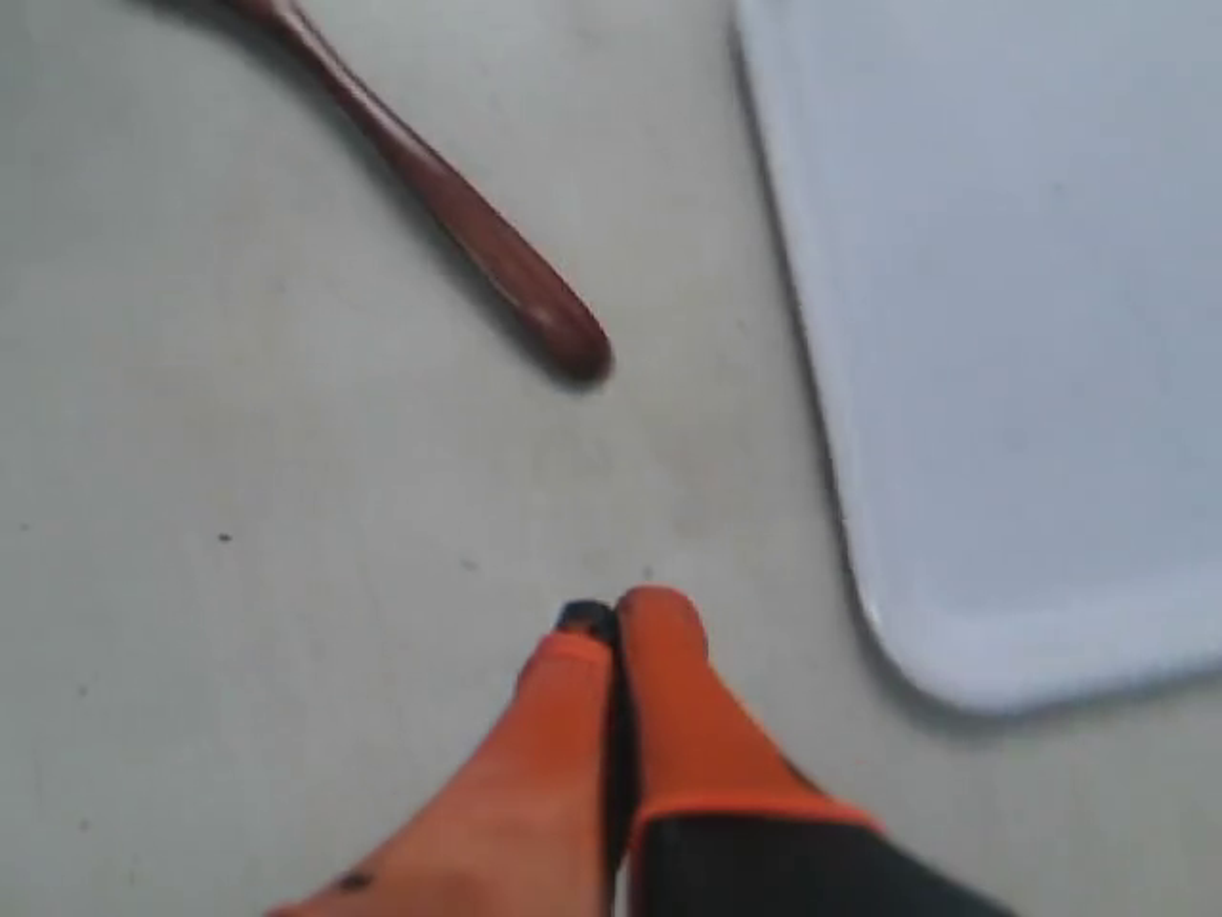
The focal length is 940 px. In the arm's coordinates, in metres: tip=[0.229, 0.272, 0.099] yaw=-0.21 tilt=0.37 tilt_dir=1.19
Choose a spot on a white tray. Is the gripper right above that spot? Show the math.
White tray: pixel (1011, 289)
Going straight down, the gripper lands at: (577, 563)
Offset right in the picture ≈ 0.109 m
Offset up in the picture ≈ 0.070 m
Picture right, in the arm's axes = (cos(yaw), sin(yaw)) = (cos(-0.21), sin(-0.21)) = (0.978, -0.208)
Picture up, in the arm's axes = (-sin(yaw), cos(yaw)) = (0.208, 0.978)
Move = offset right × picture right + offset up × picture up = 0.109 × (0.978, -0.208) + 0.070 × (0.208, 0.978) = (0.121, 0.046) m
New position = tip + move = (0.229, 0.272) + (0.121, 0.046) = (0.350, 0.318) m
Length of the move = √(0.121² + 0.046²) = 0.129 m
Lined up (within 0.02 m)? 0.129 ≥ 0.02, so no
